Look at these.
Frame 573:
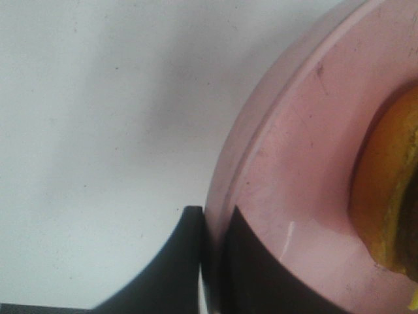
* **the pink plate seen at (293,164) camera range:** 12 centimetres
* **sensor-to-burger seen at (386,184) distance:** 13 centimetres
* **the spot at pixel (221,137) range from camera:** 22 centimetres
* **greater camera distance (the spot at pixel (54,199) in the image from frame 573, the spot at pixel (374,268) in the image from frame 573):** the spot at pixel (54,199) in the image from frame 573
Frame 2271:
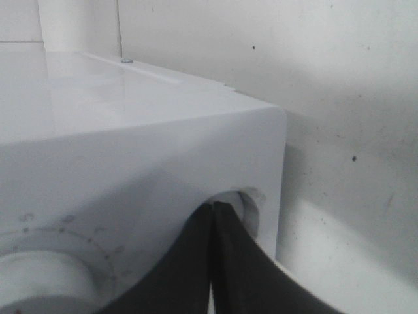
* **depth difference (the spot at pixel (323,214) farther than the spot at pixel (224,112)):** 3 centimetres
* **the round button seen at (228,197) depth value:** 11 centimetres
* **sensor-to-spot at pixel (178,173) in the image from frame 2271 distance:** 10 centimetres
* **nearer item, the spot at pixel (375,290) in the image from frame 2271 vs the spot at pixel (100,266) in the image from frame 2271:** the spot at pixel (100,266) in the image from frame 2271
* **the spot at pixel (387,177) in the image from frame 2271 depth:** 11 centimetres
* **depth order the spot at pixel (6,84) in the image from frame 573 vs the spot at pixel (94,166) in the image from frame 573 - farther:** the spot at pixel (94,166) in the image from frame 573
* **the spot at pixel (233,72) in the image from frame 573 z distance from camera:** 21 centimetres
